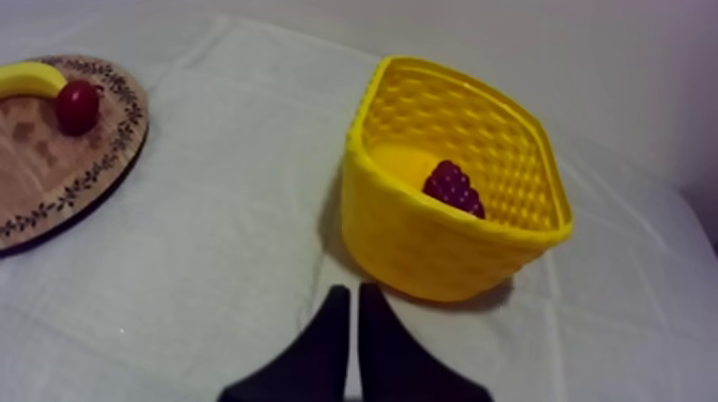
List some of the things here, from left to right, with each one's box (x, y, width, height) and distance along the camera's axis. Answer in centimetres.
- round wooden board: [0, 56, 147, 198]; 28.4 cm
- red cherry: [56, 81, 43, 55]; 31.0 cm
- yellow plastic basket: [342, 57, 231, 245]; 43.4 cm
- purple berry: [423, 160, 62, 59]; 37.4 cm

